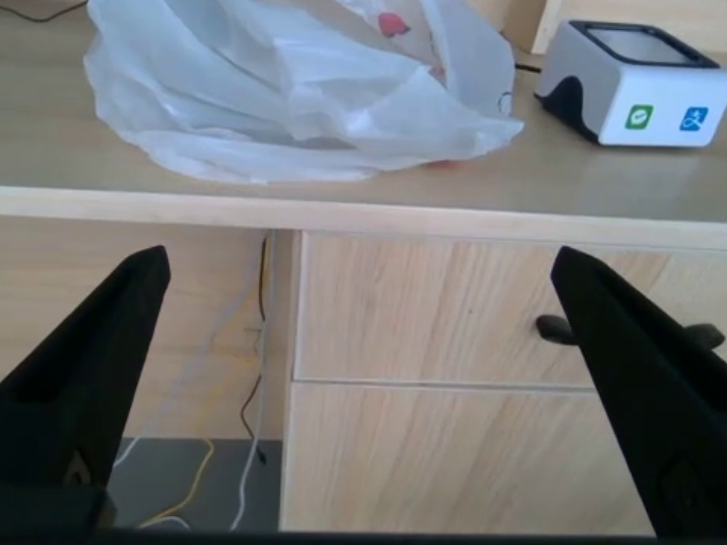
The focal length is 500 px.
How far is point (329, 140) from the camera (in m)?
0.273
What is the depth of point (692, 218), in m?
0.286
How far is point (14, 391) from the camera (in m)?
0.079
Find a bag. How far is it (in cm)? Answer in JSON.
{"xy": [283, 76], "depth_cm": 19.6}
